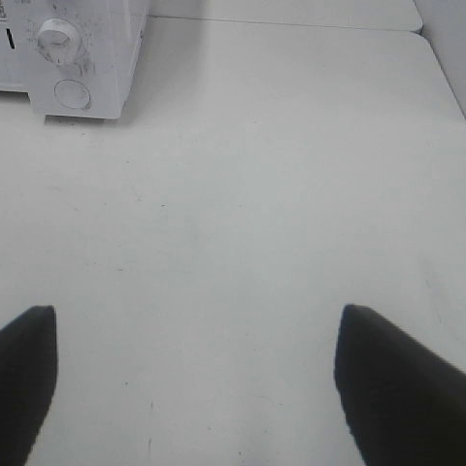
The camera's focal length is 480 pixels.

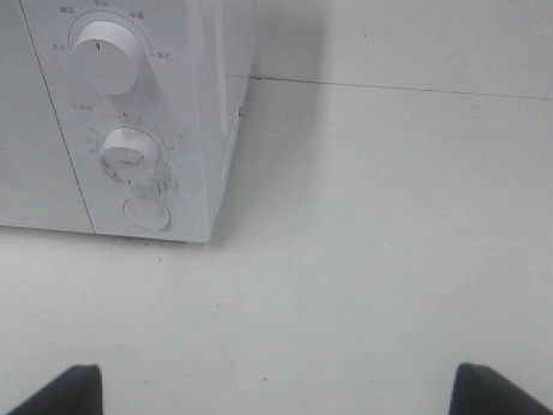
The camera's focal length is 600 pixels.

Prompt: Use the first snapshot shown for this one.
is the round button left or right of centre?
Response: left

